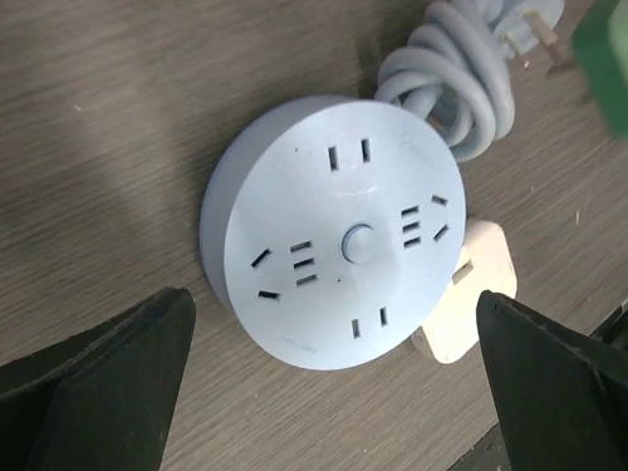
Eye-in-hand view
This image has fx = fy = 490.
Q: Is it the case that the spot at (132, 250) is closer to the camera than the spot at (564, 204)?
A: Yes.
Q: Is it the case that the spot at (314, 112) is closer to the camera than the spot at (428, 386)?
A: Yes.
Q: Is it the case that the spot at (108, 123) is closer to the camera than the spot at (590, 212)?
A: Yes.
